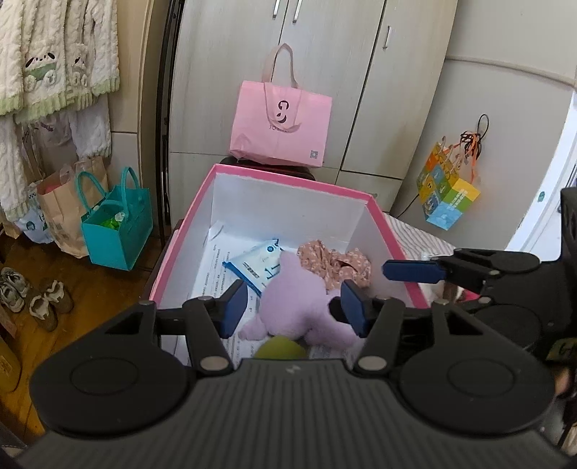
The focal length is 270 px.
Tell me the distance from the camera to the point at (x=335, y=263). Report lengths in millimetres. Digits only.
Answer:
301
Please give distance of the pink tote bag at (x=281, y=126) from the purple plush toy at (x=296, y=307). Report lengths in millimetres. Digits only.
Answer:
717
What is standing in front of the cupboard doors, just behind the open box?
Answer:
It is a pink bag with handles.
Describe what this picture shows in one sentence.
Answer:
A black gripper is held over a white box with pink edges containing soft-looking items and a small packet, in a room with tall pale cupboards, bags and shoes.
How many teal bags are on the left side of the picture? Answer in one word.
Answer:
One
